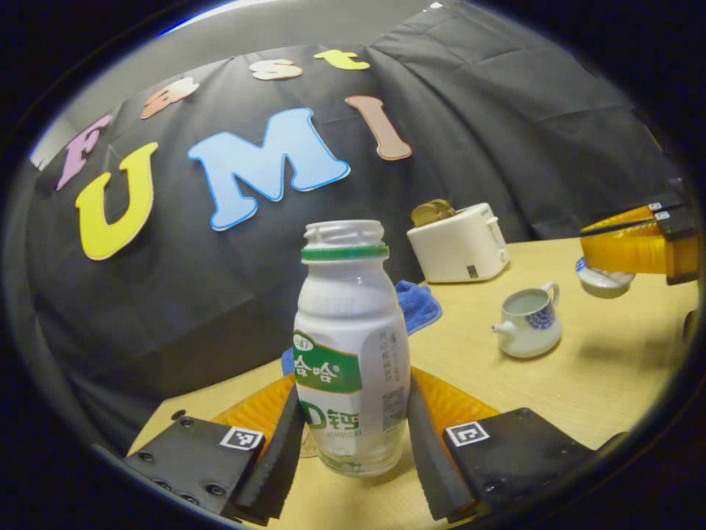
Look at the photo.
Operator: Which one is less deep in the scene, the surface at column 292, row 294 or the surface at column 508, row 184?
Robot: The surface at column 292, row 294
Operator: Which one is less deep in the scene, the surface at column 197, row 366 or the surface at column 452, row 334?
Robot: The surface at column 452, row 334
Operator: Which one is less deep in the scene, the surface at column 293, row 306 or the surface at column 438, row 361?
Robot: The surface at column 438, row 361
